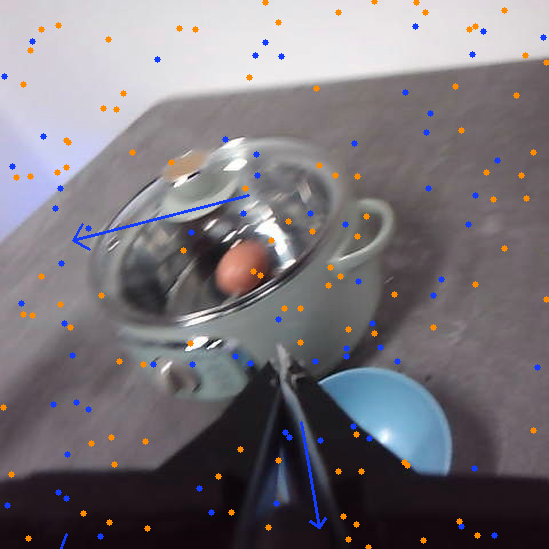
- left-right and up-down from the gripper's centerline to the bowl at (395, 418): 8 centimetres to the right, then 17 centimetres down
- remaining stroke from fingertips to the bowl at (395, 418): 21 centimetres
